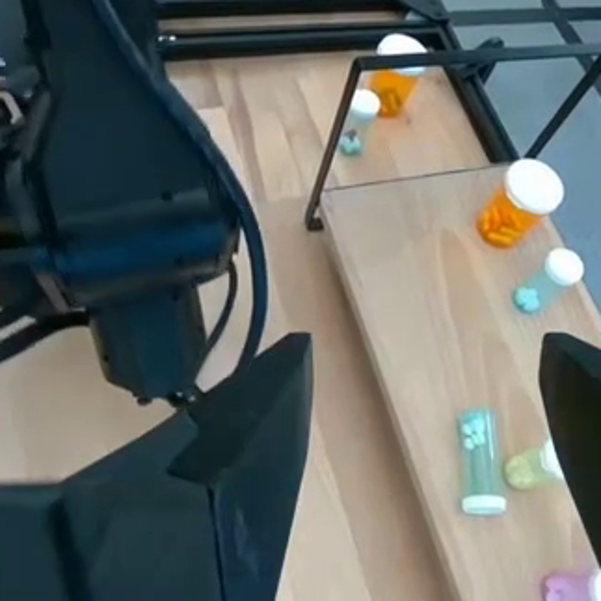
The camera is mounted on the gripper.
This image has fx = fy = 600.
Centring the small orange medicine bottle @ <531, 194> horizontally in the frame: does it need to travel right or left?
left
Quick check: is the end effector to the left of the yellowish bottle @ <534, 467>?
yes
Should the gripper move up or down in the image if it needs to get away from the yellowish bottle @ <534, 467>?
up
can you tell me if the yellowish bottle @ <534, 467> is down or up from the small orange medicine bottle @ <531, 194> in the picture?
down
